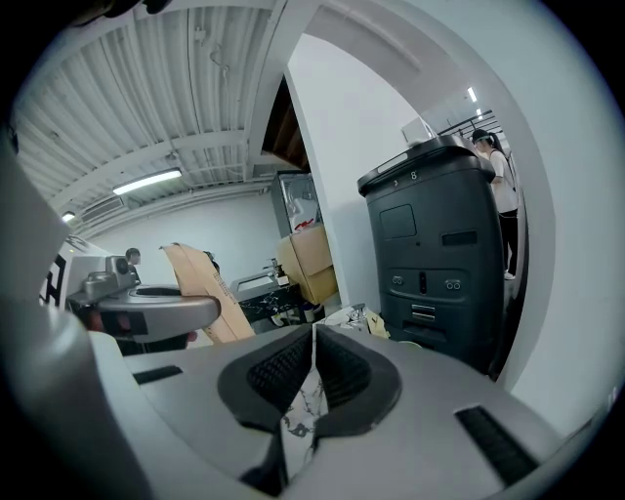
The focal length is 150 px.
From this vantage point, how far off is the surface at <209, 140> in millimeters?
Roughly 1516 millimeters
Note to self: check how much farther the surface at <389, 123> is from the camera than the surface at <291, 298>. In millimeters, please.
Roughly 324 millimeters
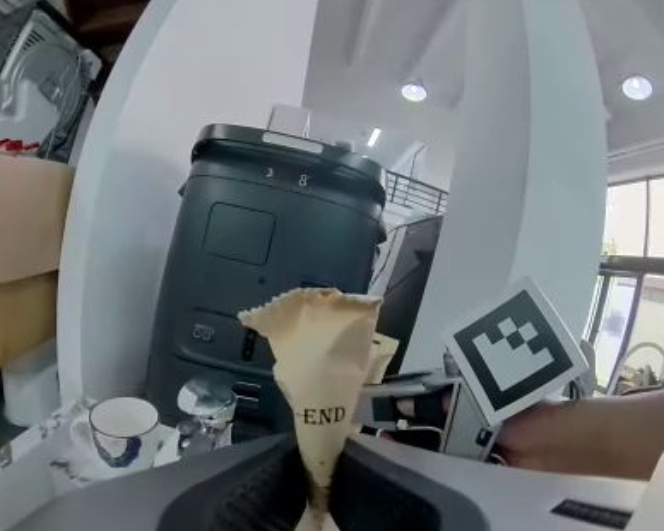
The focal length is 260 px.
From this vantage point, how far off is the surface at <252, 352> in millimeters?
Roughly 575 millimeters
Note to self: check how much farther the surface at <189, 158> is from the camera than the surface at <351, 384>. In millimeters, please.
Roughly 756 millimeters
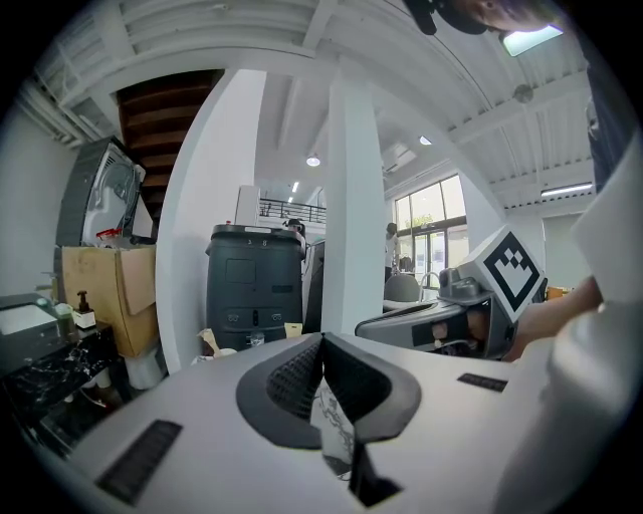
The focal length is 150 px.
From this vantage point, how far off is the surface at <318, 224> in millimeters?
Roughly 6572 millimeters
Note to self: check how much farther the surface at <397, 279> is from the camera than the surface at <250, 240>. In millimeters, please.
Roughly 624 millimeters
